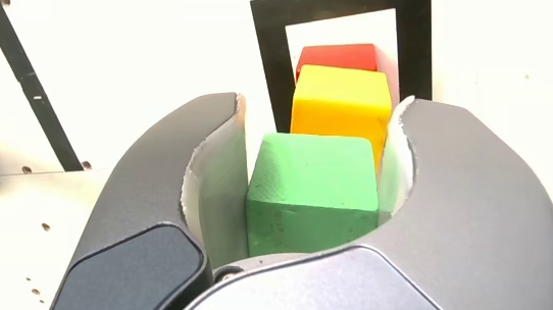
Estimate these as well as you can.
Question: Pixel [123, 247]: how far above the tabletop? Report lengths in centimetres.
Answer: Approx. 19.0 centimetres

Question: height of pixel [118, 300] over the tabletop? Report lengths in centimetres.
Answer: Approx. 19.9 centimetres

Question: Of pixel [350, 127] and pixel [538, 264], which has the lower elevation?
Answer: Pixel [350, 127]

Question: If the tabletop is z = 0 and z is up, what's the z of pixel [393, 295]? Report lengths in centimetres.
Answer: Approx. 19.5 centimetres

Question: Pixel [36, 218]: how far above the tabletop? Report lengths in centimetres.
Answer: Approx. 0.0 centimetres

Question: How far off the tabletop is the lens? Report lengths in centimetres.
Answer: Approx. 23.4 centimetres

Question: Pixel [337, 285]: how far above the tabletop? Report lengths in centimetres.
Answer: Approx. 19.4 centimetres

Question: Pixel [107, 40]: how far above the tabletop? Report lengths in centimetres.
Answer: Approx. 0.0 centimetres

